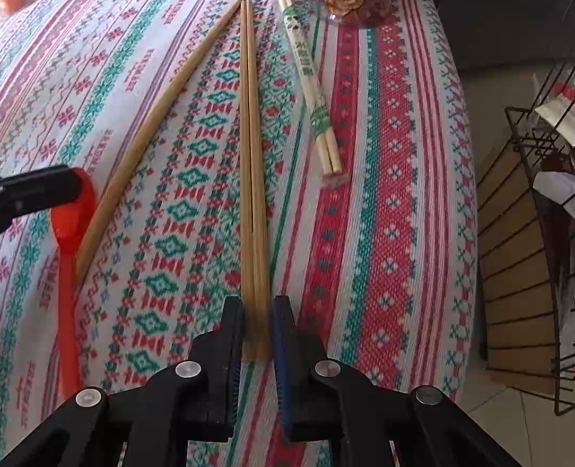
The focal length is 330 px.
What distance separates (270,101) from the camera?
16.6 cm

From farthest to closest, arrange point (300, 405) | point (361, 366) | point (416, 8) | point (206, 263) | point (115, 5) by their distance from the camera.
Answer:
point (115, 5), point (416, 8), point (206, 263), point (361, 366), point (300, 405)

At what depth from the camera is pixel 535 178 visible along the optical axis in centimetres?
23.3

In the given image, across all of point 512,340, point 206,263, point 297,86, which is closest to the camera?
point 206,263

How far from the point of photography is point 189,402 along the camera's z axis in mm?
65

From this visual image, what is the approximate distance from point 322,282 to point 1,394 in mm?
192

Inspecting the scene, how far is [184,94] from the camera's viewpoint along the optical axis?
173mm

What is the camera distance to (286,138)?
0.16 m

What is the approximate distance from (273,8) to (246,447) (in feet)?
0.86

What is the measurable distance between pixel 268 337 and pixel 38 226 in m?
0.15

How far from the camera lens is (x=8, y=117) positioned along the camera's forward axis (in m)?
0.19

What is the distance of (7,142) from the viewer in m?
0.18

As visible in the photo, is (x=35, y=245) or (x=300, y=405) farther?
(x=35, y=245)

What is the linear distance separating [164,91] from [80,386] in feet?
0.56

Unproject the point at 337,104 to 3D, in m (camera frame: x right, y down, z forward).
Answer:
(0.027, -0.068, 0.162)

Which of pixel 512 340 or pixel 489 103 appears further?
pixel 489 103

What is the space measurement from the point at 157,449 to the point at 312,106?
0.502 feet

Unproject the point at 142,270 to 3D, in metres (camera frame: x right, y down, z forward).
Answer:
(-0.066, 0.018, 0.139)

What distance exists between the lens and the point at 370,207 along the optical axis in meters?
0.14

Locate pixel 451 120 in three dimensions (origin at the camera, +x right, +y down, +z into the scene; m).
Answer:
(0.091, -0.060, 0.155)

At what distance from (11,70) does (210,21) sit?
0.731ft

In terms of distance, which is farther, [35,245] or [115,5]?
[115,5]

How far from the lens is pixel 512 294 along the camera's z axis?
0.29m
